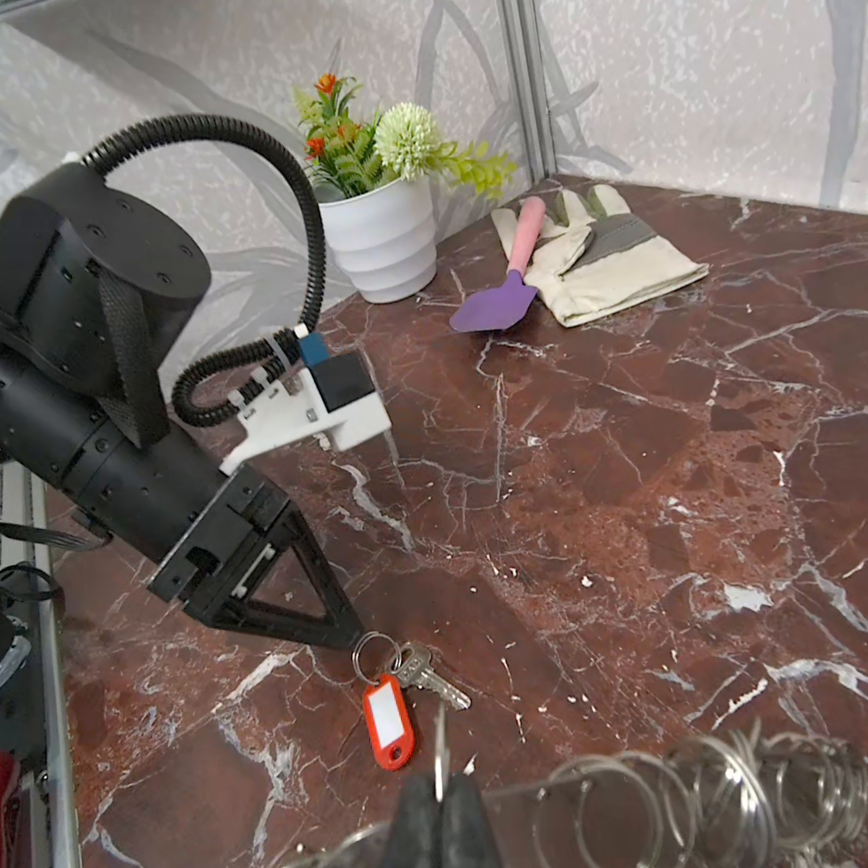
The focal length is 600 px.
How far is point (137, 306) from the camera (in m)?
0.226
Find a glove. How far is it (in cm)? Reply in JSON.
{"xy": [604, 265], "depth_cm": 57.2}
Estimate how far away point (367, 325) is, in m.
0.646
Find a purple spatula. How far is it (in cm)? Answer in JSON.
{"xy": [492, 310], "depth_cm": 55.9}
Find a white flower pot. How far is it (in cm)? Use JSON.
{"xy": [379, 228], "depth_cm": 60.2}
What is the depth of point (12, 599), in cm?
45.2
